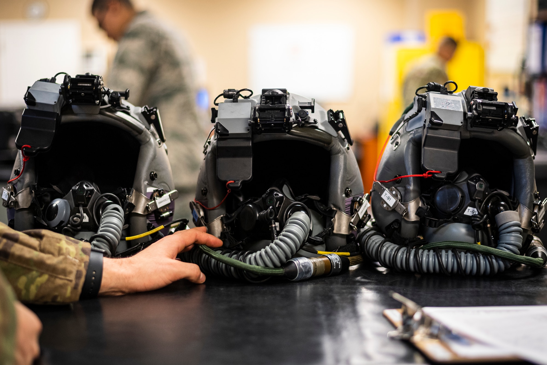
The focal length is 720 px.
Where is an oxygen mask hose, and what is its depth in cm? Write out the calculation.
Location: (452, 256)
Opposite edges: (363, 255), (541, 258)
Span in the image = sqrt((541 - 363)**2 + (258 - 255)**2) = 178 px
Actual span ~ 25.6 cm
Distance from the camera = focal length * actual span / span in the image = 720 * 25.6 / 178 = 103.6 cm
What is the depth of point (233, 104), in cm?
106.6
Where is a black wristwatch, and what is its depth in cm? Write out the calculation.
Location: (93, 274)
Opposite edges: (88, 298), (98, 248)
Span in the image = sqrt((98 - 88)**2 + (298 - 248)**2) = 51 px
Actual span ~ 6.7 cm
Distance from the camera = focal length * actual span / span in the image = 720 * 6.7 / 51 = 94.6 cm
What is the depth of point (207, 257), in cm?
104.6
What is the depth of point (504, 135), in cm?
104.7
